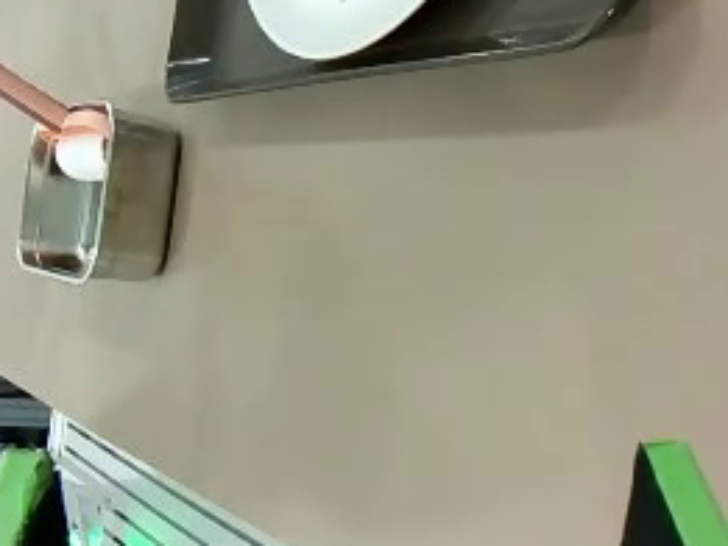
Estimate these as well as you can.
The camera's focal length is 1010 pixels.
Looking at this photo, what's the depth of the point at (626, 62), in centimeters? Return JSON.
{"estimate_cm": 38}
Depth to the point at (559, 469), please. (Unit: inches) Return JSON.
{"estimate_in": 15}
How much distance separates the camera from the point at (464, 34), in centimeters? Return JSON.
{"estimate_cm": 45}
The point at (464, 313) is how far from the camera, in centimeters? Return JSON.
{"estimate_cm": 44}
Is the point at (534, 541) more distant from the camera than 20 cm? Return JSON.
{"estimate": true}
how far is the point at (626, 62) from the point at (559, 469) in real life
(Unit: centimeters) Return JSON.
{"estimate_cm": 16}
